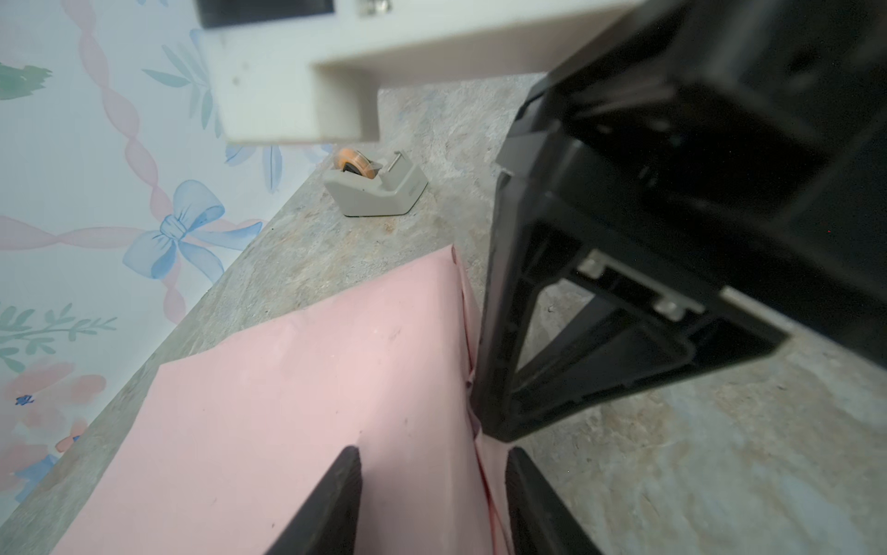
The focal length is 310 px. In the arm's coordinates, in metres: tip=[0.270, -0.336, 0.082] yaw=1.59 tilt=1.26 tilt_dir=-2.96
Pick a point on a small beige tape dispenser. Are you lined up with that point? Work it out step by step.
Small beige tape dispenser: pixel (379, 185)
Going straight down, the gripper lands at: (433, 464)
Gap right in the image ~ -0.079 m
Gap up in the image ~ 0.266 m
Image right, in the arm's axes = (cos(yaw), sin(yaw)) = (cos(1.59), sin(1.59)) = (-0.019, 1.000)
Image up, in the arm's axes = (-sin(yaw), cos(yaw)) = (-1.000, -0.019)
Move = gap right * image right + gap up * image up = -0.079 * (-0.019, 1.000) + 0.266 * (-1.000, -0.019) = (-0.264, -0.084) m
Target = tip + move = (0.270, -0.336) + (-0.264, -0.084) = (0.006, -0.420) m
Distance to move = sqrt((-0.264)**2 + (-0.084)**2) = 0.277 m
Lined up (within 0.02 m)? 0.277 >= 0.02, so no
